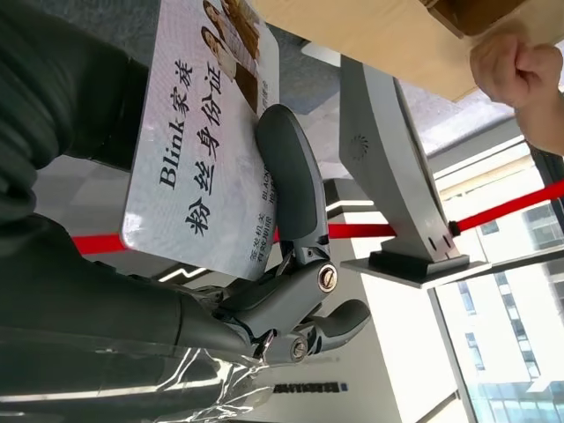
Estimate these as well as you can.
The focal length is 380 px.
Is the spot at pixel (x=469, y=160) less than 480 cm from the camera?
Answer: yes
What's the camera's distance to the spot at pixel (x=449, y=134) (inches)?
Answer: 120.2 in
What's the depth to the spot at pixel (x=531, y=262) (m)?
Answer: 3.158 m
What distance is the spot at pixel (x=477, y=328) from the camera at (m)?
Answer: 3.492 m
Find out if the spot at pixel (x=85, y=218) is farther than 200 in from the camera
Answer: no
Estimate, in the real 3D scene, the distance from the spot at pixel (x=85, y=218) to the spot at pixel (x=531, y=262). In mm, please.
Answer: 3657 mm
